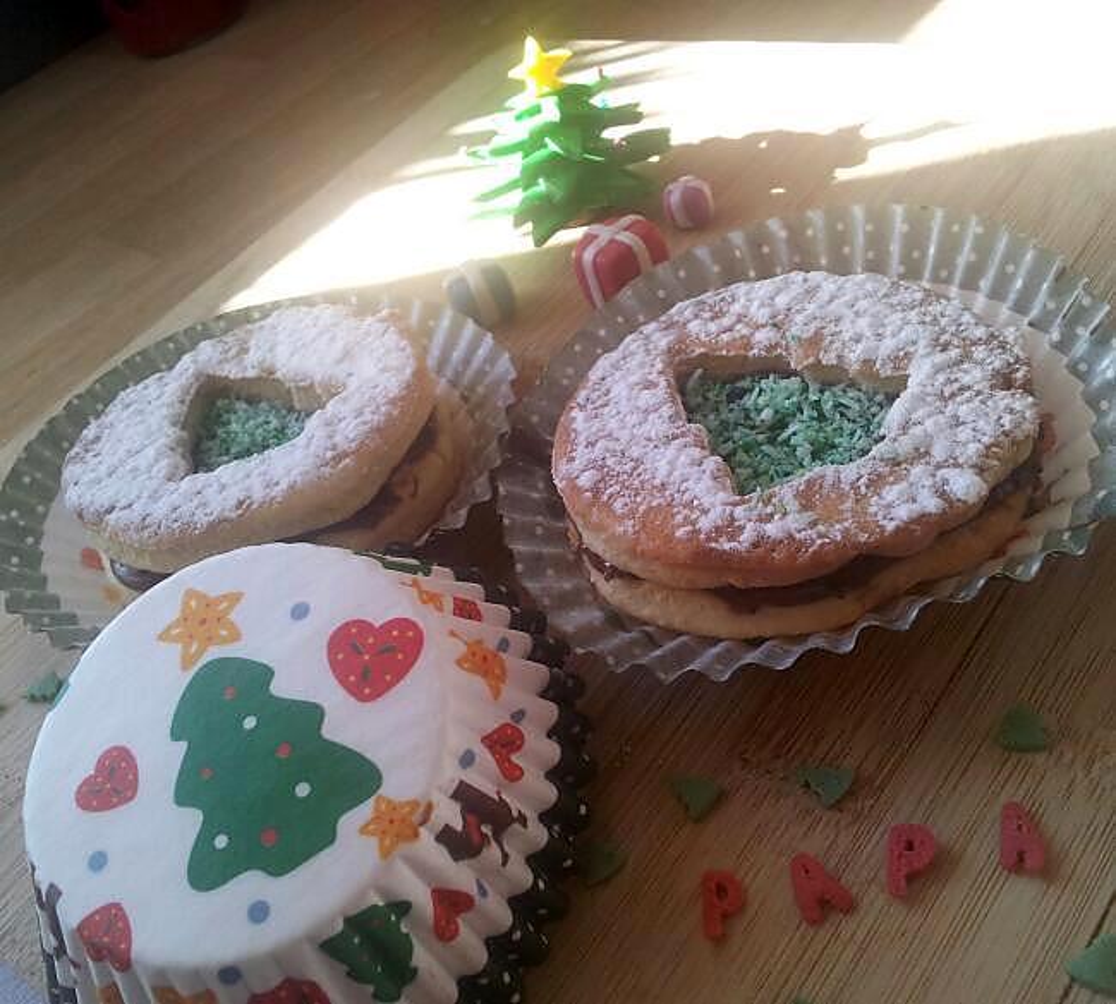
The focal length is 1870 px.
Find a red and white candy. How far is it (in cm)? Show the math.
Position in the image: (617, 254)
Endpoints: (579, 282), (656, 227)
Span in the image = √((656 - 579)² + (282 - 227)²) = 95 px
Actual span ≈ 1.6 cm
Distance from the camera = focal length · actual span / span in the image = 1870 · 1.6 / 95 = 31.5 cm
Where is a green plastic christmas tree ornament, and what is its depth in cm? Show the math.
Position in the image: (565, 150)
Endpoints: (533, 38), (584, 220)
Span in the image = √((584 - 533)² + (220 - 38)²) = 189 px
Actual span ≈ 3.4 cm
Distance from the camera = focal length · actual span / span in the image = 1870 · 3.4 / 189 = 33.6 cm
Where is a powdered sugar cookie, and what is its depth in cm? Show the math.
Position in the image: (787, 455)
Endpoints: (567, 510), (1027, 387)
Span in the image = √((1027 - 567)² + (510 - 387)²) = 476 px
Actual span ≈ 6.5 cm
Distance from the camera = focal length · actual span / span in the image = 1870 · 6.5 / 476 = 25.5 cm
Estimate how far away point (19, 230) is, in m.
0.416
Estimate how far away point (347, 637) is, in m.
0.239
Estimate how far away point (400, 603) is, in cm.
24.3
